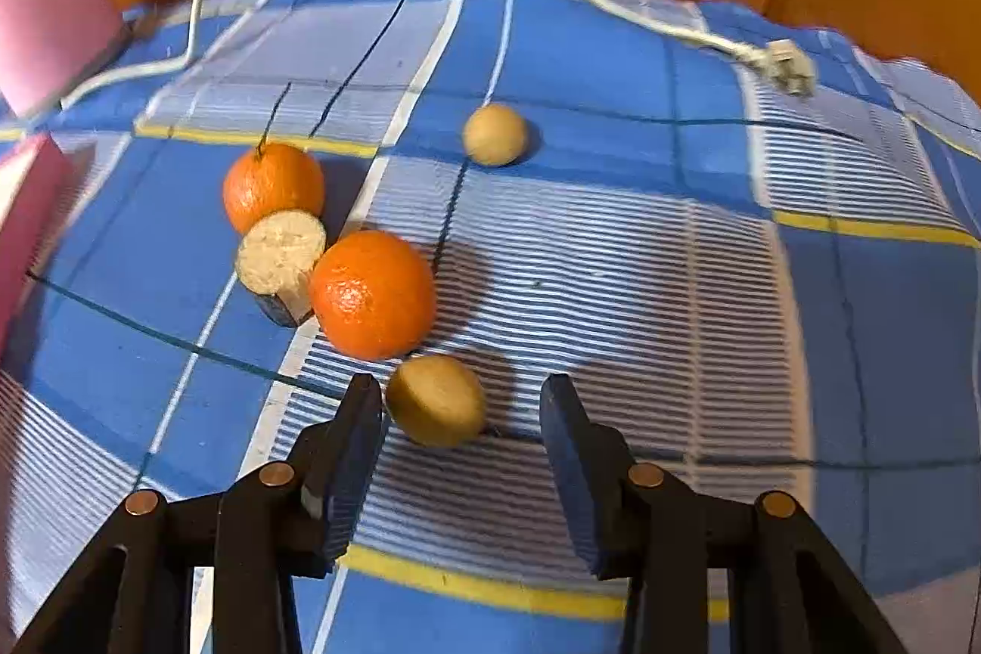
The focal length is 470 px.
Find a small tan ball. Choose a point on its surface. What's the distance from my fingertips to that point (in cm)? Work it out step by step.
Where the fingertips would meet: pixel (464, 389), depth ~ 12.9 cm
Small tan ball: pixel (492, 134), depth ~ 17.7 cm
Forward = object depth - fingertip depth = 17.7 - 12.9 = 4.8 cm
Right of the fingertips ~ 1.2 cm
Down from the fingertips ~ -8.6 cm
Total distance = sqrt(forward**2 + right**2 + down**2) = sqrt(4.8**2 + 1.2**2 + (-8.6)**2) = 9.9 cm
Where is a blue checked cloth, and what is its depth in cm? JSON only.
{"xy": [820, 299], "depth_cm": 14.1}
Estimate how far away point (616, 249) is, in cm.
16.2
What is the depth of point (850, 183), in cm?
15.5
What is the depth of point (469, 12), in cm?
25.9
